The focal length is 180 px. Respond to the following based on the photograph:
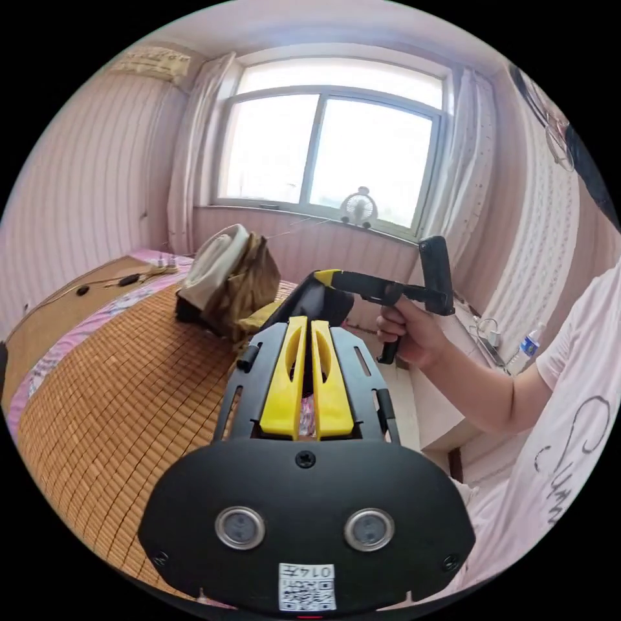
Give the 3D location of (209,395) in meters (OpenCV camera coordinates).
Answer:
(-0.246, 0.184, 0.365)

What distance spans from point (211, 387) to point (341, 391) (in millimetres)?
427

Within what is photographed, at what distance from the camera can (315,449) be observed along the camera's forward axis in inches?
1.91

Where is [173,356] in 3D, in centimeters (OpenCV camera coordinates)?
(-39.9, 11.3, 42.1)

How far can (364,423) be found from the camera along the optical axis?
0.06m

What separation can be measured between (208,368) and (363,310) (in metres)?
1.47

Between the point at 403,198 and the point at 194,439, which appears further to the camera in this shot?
the point at 403,198

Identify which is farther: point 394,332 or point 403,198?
point 403,198

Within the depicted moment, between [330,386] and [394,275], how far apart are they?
4.991 feet

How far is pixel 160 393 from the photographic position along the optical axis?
32.0 cm

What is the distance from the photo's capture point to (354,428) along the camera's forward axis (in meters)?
0.06

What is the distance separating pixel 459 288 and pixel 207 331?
1.57 m

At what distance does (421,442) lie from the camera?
0.79 meters

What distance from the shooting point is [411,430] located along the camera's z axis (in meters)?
0.87

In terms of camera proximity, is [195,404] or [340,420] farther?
[195,404]

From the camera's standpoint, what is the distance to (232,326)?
472 mm

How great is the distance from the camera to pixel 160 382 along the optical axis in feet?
1.13

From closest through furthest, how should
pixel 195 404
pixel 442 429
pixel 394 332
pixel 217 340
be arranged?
pixel 394 332, pixel 195 404, pixel 217 340, pixel 442 429

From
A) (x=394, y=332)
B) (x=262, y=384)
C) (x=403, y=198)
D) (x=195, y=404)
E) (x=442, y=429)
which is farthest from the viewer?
(x=403, y=198)

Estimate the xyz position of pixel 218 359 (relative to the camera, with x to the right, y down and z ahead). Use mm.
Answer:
(-264, 119, 460)

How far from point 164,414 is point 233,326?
0.937 feet

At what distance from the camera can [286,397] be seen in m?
0.07

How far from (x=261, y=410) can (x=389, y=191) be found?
1632mm
